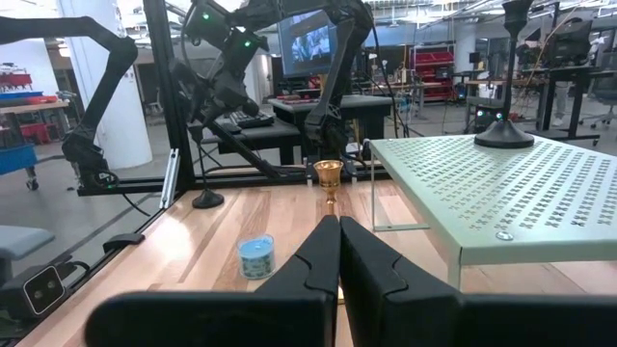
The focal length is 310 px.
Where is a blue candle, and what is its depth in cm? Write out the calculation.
Location: (255, 256)
Edges: (254, 237), (259, 278)
Span in the image = sqrt((259 - 254)**2 + (278 - 237)**2) = 41 px
True span ~ 5.6 cm
Depth = focal length * true span / span in the image = 310 * 5.6 / 41 = 42.3 cm
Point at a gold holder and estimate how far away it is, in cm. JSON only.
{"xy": [329, 177], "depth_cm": 33.1}
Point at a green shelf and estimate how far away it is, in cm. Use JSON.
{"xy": [501, 198], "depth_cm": 24.6}
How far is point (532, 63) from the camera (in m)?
3.502
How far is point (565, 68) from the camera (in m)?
3.298
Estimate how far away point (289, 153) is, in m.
1.185
